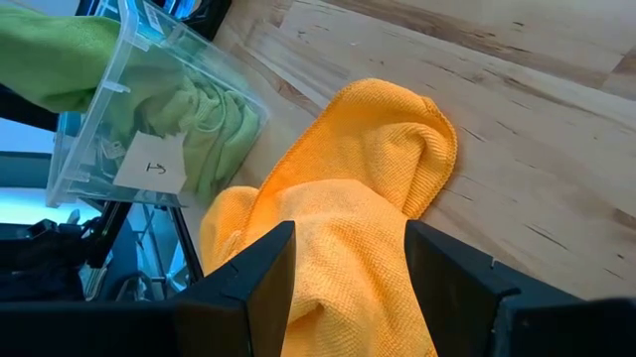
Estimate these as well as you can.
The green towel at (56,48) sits 28.5 centimetres from the camera.
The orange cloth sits 23.7 centimetres from the camera.
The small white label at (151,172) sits 33.2 centimetres from the camera.
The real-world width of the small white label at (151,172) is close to 5.8 centimetres.
